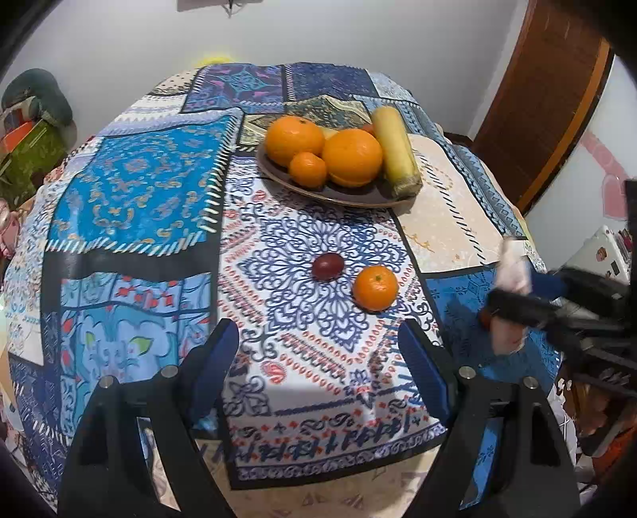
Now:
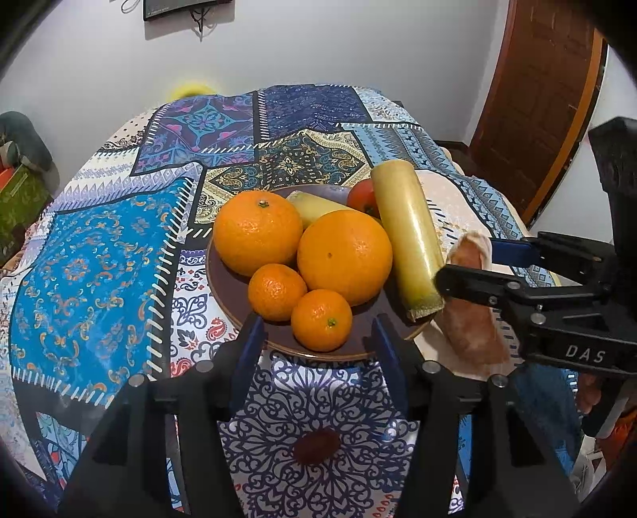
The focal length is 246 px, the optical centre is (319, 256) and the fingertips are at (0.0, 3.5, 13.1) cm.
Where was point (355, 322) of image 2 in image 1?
[357, 197]
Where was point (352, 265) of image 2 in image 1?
[357, 154]
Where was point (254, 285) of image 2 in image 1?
[295, 159]
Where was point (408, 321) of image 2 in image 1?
[392, 198]
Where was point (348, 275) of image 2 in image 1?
[354, 161]
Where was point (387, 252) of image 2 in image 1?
[379, 153]
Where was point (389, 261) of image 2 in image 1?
[380, 159]
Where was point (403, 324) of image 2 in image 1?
[388, 200]
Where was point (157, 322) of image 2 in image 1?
[217, 187]
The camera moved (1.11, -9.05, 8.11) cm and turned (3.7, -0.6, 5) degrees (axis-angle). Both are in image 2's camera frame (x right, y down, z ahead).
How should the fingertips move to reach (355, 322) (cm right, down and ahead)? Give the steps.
Same point in image 1: (357, 197)
Lens distortion: small
Corrected for the turn = (357, 197) rotated by (-3.7, 0.6, -5) degrees = (355, 210)
Shift in y = 210 - 322 = -112 px
Pixels from centre = 210 - 256 = -46 px
Depth = (focal length · move down - pixels from centre · move ahead) / shift = (246 · (-9.05) - (-46) · 8.11) / (-112) = (-2226.3 - (-373.06)) / (-112) = -1853.24 / (-112) = 16.5 cm
Right of the camera ≈ 2.5 cm
Down from the camera ≈ 4.6 cm
From the fingertips = (right, down, depth) - fingertips = (2.5, 4.6, 16.5) - (0.0, 3.5, 13.1) = (2.5, 1.1, 3.4) cm
Between the fingers? no
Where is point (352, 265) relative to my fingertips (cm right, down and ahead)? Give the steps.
Same point in image 1: (357, 154)
Lens distortion: too large to triangulate
Depth ≈ 14.0 cm
Right of the camera = (x - centre x) · depth / focal length = (352 - 319) · 14.0 / 246 = 1.9 cm
Down from the camera = (y - centre y) · depth / focal length = (265 - 256) · 14.0 / 246 = 0.5 cm
From the fingertips = (right, down, depth) - fingertips = (1.9, 0.5, 14.0) - (0.0, 3.5, 13.1) = (1.9, -3.0, 0.9) cm
Between the fingers? no
